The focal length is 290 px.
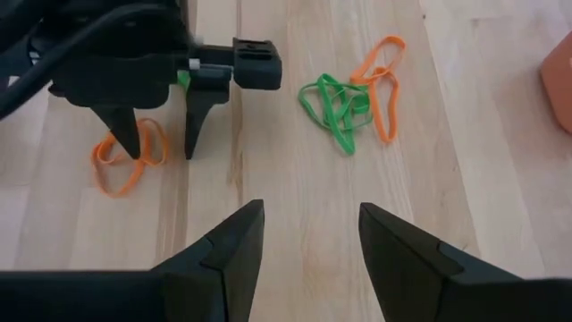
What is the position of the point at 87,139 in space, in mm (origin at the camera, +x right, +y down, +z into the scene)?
(-184, -20, 264)

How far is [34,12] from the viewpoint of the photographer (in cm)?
13.6

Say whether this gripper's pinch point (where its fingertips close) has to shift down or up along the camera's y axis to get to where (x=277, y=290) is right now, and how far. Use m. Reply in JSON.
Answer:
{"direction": "down", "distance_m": 0.081}

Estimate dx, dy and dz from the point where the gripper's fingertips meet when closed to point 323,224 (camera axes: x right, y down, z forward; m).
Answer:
(0.019, 0.033, 0.127)

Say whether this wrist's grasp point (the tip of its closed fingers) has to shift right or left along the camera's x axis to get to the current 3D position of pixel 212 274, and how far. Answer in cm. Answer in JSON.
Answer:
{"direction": "left", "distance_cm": 2.5}

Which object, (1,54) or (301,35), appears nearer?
(1,54)

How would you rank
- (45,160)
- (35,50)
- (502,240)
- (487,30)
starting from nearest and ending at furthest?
(35,50)
(502,240)
(45,160)
(487,30)

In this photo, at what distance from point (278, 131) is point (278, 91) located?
0.041 m

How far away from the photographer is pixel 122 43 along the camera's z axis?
0.450 feet

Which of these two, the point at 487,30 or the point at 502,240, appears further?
the point at 487,30

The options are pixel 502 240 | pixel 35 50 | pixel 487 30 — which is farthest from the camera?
pixel 487 30

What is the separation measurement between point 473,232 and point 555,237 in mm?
64

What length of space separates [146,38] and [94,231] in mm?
180

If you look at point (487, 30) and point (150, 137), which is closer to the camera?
point (150, 137)

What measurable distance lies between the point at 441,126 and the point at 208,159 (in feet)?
0.687

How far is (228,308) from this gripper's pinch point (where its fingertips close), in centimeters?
5.5

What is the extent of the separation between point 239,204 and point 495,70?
271 millimetres

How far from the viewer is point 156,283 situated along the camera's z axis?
0.112 ft

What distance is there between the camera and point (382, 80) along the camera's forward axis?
0.274m

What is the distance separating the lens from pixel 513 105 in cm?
26.3

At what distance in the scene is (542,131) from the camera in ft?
0.836

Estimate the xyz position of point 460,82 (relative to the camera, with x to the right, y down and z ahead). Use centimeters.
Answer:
(16.3, -7.4, 27.1)

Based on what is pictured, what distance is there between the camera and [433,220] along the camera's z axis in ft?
0.772

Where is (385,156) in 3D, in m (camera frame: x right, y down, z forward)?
(0.085, -0.004, 0.252)

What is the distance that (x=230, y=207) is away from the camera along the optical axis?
0.795ft

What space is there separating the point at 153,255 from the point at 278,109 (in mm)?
163

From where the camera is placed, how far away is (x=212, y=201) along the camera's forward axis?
0.801 ft
